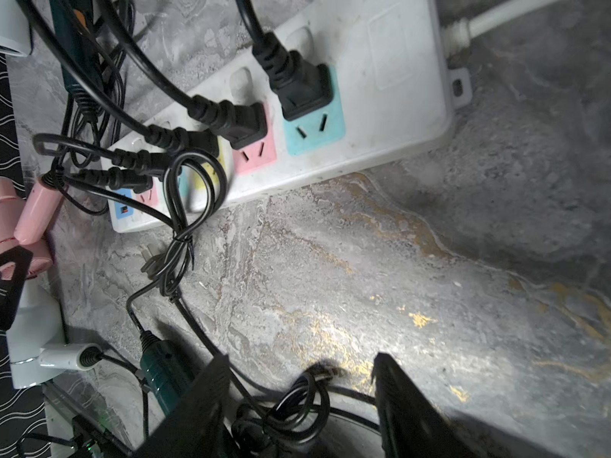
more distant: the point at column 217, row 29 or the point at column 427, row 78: The point at column 217, row 29.
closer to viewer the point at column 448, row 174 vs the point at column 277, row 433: The point at column 448, row 174.
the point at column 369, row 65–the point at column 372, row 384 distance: 167 millimetres.
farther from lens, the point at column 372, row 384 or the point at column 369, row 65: The point at column 372, row 384.
